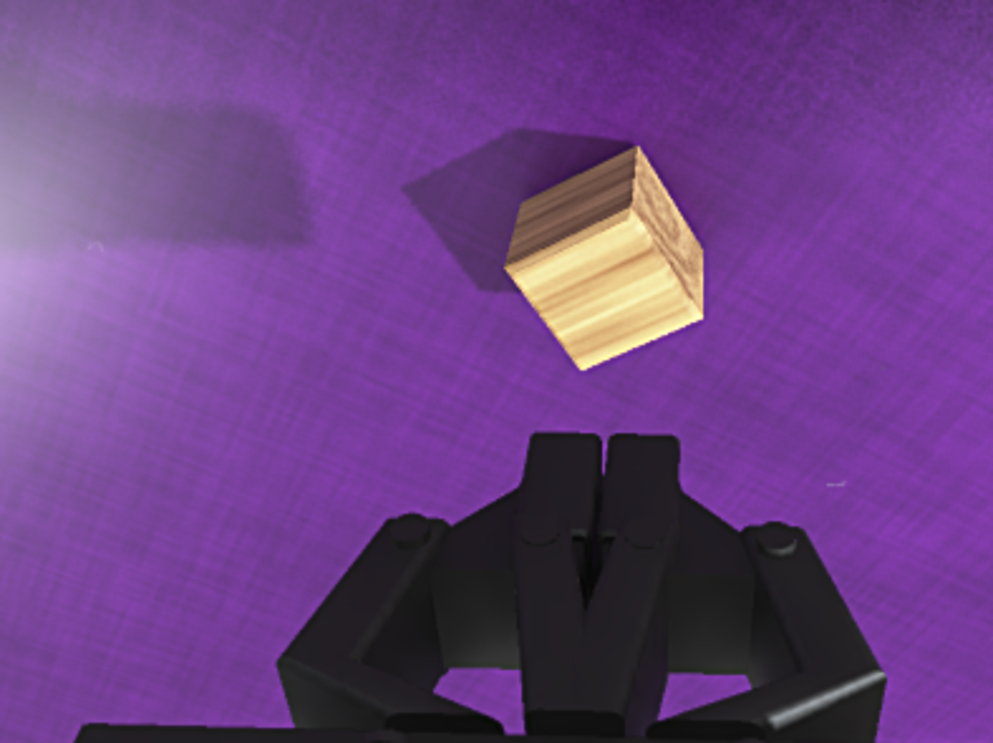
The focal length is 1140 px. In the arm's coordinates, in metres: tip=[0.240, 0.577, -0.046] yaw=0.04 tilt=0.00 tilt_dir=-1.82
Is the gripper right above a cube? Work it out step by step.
Cube: at (608, 260)
Where the gripper would land: (625, 298)
Gap right in the picture ≈ -0.003 m
Gap up in the picture ≈ 0.007 m
Picture right, in the arm's axes = (cos(yaw), sin(yaw)) = (cos(0.04), sin(0.04)) = (0.999, 0.040)
Picture up, in the arm's axes = (-sin(yaw), cos(yaw)) = (-0.040, 0.999)
Move = gap right × picture right + gap up × picture up = -0.003 × (0.999, 0.040) + 0.007 × (-0.040, 0.999) = (-0.003, 0.007) m
Target = tip + move = (0.240, 0.577) + (-0.003, 0.007) = (0.237, 0.584) m
Length of the move = √((-0.003)² + 0.007²) = 0.008 m
Lined up (within 0.02 m)? 0.008 < 0.02, so yes
